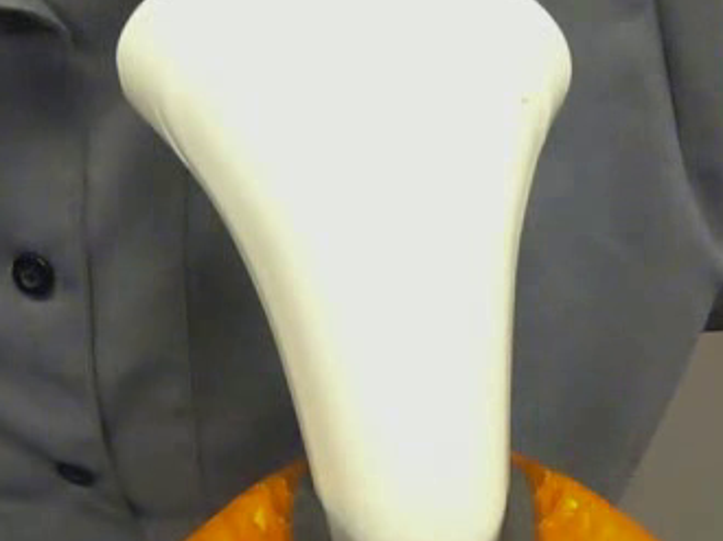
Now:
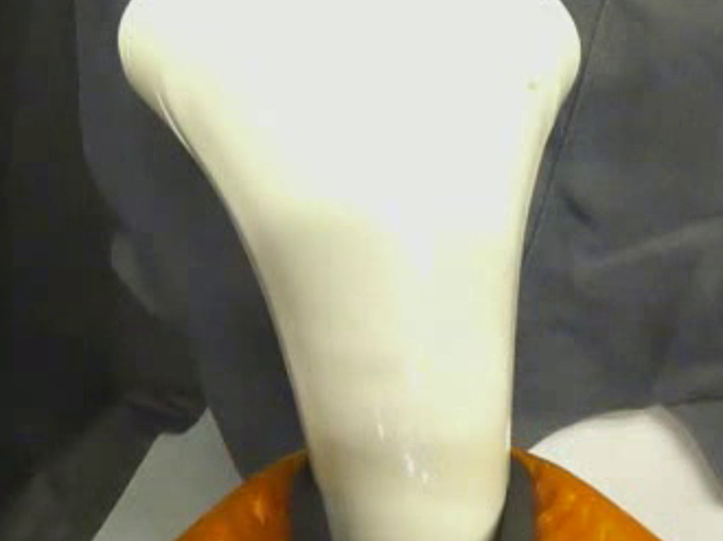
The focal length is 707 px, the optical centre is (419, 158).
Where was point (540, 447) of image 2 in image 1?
out of view
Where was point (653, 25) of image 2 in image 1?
out of view
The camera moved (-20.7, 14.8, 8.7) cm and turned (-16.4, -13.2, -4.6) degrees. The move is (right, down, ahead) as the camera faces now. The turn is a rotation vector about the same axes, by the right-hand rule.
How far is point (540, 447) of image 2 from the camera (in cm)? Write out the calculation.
Same point in image 1: out of view, so can't triangulate
Depth by eye ≈ 31.7 cm
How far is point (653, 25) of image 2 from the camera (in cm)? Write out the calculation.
Same point in image 1: out of view, so can't triangulate
Depth by eye ≈ 20.4 cm
